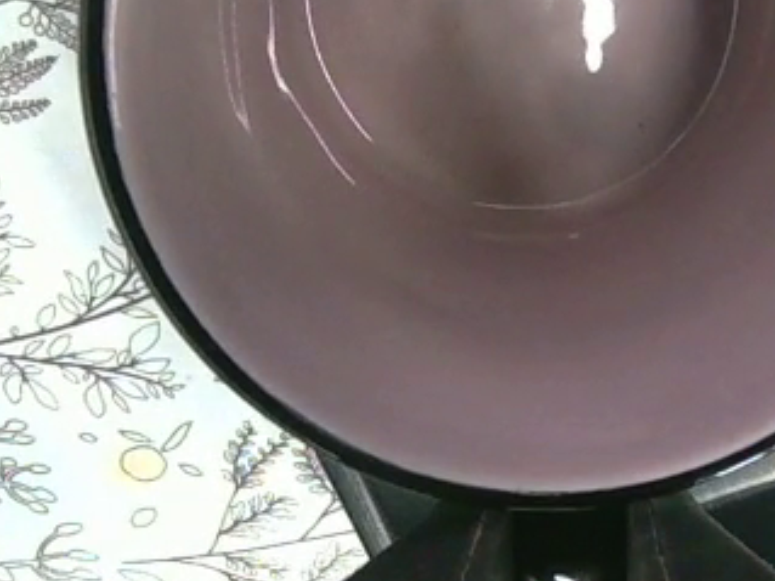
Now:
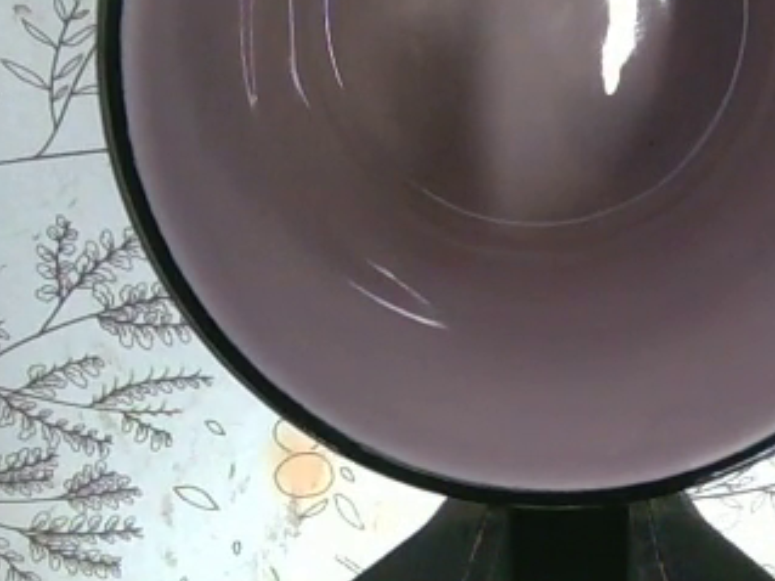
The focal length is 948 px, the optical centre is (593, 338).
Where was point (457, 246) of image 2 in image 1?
moved
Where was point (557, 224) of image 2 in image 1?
moved
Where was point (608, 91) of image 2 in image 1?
moved
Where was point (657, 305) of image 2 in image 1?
moved
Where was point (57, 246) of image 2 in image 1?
out of view
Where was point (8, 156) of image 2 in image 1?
out of view
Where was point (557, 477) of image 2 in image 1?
moved
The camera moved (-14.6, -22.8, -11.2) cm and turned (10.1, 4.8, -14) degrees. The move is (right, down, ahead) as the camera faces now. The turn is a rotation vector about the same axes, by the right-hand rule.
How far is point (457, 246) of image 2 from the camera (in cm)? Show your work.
Match in image 1: it moved, so can't triangulate
Depth by eye ≈ 12.4 cm
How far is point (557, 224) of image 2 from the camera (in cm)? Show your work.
Match in image 1: it moved, so can't triangulate
Depth by eye ≈ 13.1 cm
